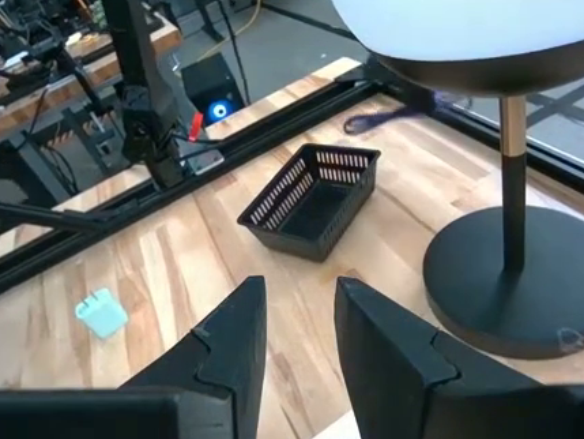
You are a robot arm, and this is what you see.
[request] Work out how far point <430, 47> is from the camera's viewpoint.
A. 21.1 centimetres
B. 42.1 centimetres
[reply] A
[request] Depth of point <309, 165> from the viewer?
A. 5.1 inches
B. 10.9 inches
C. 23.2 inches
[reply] C
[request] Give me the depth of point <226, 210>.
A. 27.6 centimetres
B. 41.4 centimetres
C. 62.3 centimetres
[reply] C
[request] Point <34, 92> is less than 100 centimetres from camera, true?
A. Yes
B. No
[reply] B
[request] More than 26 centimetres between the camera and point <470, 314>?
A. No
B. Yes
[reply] B
